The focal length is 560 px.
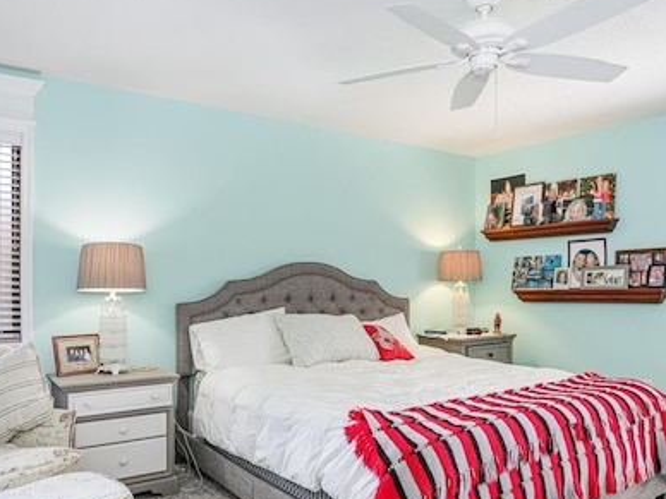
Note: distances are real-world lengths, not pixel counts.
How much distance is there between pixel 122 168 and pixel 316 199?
4.94 ft

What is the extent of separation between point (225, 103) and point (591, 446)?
2.98 meters

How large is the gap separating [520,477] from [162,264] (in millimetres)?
2506

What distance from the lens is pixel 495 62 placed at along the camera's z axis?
2.39 metres

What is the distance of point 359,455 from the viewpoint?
1.99m

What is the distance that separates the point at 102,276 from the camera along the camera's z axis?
3.08 m

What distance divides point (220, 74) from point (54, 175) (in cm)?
116

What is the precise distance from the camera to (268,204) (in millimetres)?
4154

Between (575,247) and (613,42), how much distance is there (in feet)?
6.70

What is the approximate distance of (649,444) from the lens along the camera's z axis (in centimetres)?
277

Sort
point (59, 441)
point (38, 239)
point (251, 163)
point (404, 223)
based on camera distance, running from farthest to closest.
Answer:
point (404, 223), point (251, 163), point (38, 239), point (59, 441)

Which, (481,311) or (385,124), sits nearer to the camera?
(385,124)

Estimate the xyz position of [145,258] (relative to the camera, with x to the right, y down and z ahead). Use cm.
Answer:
(-123, 6, 359)

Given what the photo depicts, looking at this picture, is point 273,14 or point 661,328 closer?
point 273,14

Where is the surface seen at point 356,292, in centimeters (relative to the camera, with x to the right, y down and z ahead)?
(18, 35, 449)

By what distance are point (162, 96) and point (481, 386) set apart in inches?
106

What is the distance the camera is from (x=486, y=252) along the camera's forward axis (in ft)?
17.6

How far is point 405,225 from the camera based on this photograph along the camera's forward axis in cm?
498

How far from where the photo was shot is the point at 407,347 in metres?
4.19

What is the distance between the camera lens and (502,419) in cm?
224

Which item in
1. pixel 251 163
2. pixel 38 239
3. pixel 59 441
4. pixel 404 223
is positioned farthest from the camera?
pixel 404 223

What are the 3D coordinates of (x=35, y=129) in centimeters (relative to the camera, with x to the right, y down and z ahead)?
(-175, -70, 325)
